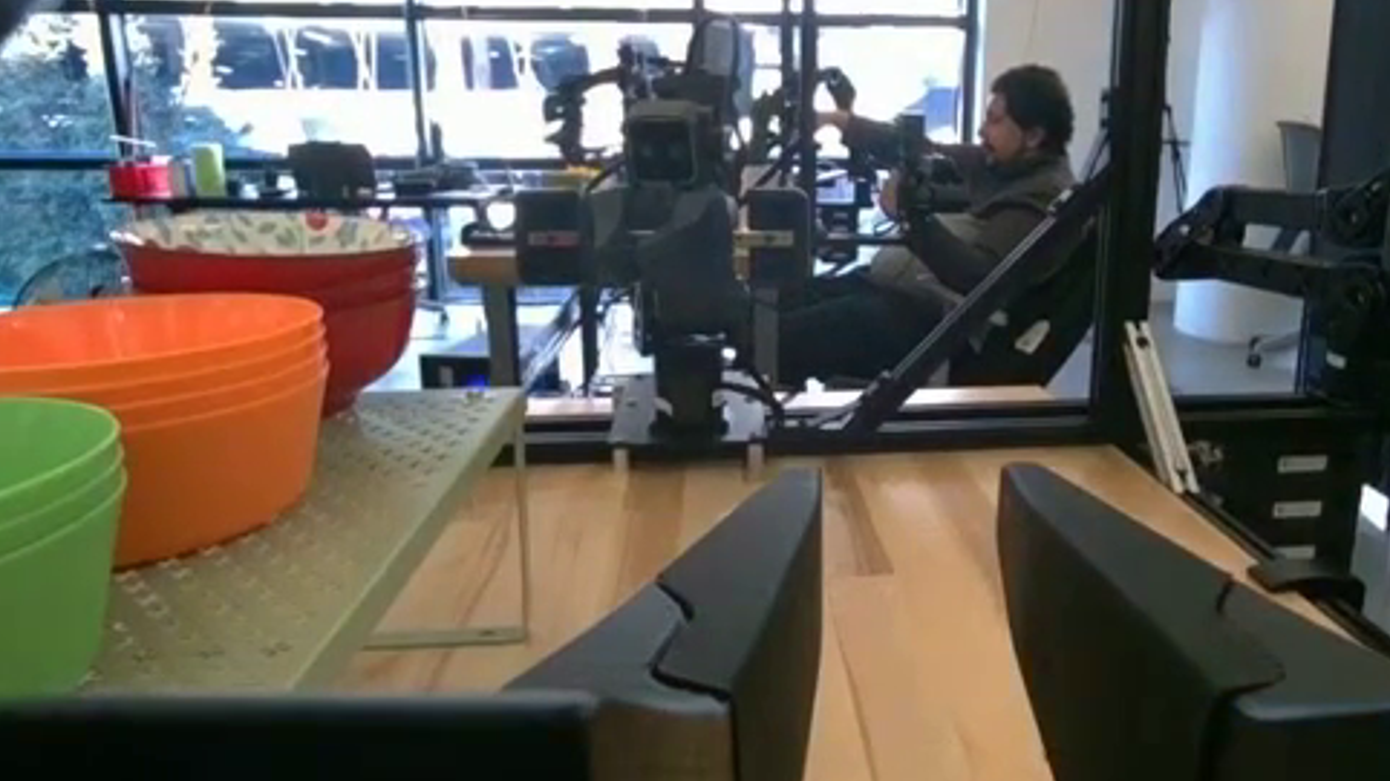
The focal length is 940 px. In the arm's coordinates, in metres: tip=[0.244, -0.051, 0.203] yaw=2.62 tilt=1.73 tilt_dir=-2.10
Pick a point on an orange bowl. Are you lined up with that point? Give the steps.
Orange bowl: pixel (220, 468)
Spot straight below the gripper: below the picture
Error right in the picture ≈ -0.204 m
Error up in the picture ≈ 0.175 m
Picture right, in the arm's axes = (cos(yaw), sin(yaw)) = (cos(2.62), sin(2.62)) = (-0.867, 0.498)
Picture up, in the arm's axes = (-sin(yaw), cos(yaw)) = (-0.498, -0.867)
Move = error right × picture right + error up × picture up = -0.204 × (-0.867, 0.498) + 0.175 × (-0.498, -0.867) = (0.090, -0.253) m
New position = tip + move = (0.244, -0.051) + (0.090, -0.253) = (0.334, -0.304) m
Length of the move = √(0.090² + (-0.253)²) = 0.269 m
Lined up (within 0.02 m)? 0.269 ≥ 0.02, so no
